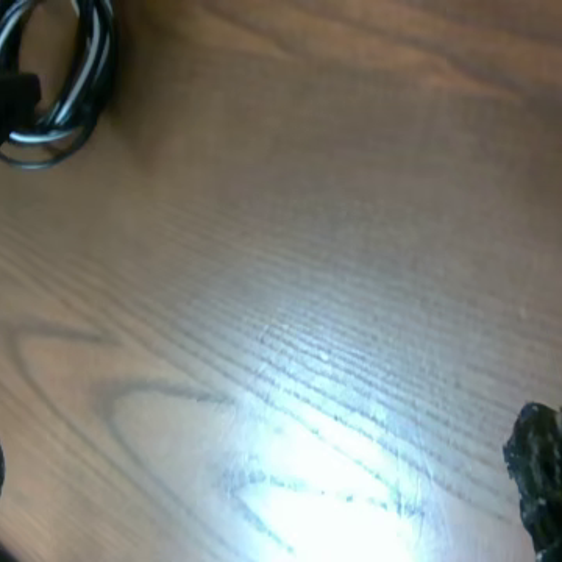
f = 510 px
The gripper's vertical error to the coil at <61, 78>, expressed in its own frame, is 0.053m up.
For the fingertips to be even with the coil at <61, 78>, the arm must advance 0.272m.
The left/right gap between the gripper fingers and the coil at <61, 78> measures 0.117m left.
